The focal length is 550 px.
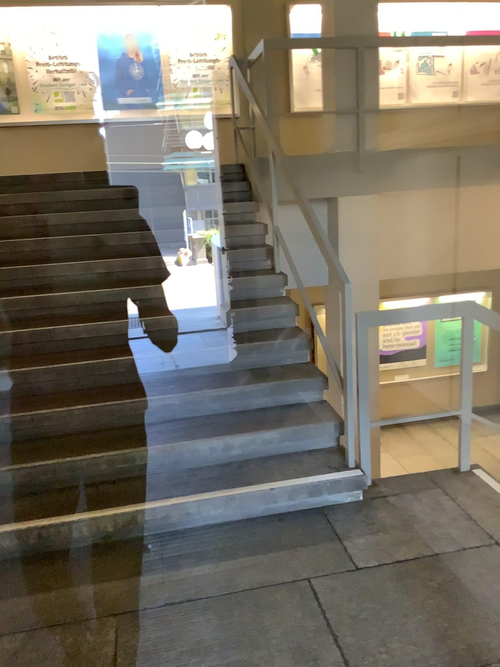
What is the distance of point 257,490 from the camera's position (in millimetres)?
2701

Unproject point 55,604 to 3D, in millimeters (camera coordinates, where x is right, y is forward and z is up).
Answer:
(-774, 2199, -1108)

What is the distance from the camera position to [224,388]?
322 centimetres

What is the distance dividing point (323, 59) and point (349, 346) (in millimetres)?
2903

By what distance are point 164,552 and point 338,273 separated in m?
1.53

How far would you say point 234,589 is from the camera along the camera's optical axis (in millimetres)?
2230

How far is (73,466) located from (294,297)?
172 centimetres

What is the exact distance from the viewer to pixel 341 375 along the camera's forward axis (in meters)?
2.95

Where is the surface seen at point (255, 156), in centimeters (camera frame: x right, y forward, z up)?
(5, 448, 138)

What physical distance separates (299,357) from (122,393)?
210 centimetres

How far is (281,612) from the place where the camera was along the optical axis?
6.88 feet

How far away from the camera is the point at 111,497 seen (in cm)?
269

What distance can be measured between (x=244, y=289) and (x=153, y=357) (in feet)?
2.91

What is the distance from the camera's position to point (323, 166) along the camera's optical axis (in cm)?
473

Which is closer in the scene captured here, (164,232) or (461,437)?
(461,437)

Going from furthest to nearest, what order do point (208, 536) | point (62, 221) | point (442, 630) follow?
point (208, 536) > point (442, 630) > point (62, 221)

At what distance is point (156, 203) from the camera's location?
473 centimetres

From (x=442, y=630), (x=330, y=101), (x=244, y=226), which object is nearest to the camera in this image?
(x=442, y=630)

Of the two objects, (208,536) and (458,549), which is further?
(208,536)

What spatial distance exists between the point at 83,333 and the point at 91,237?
0.31 metres

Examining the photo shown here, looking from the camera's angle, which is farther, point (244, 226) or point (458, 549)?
point (244, 226)

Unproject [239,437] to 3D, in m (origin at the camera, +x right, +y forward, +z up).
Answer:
(-0.05, 2.98, -0.60)

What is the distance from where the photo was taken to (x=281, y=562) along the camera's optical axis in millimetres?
2375
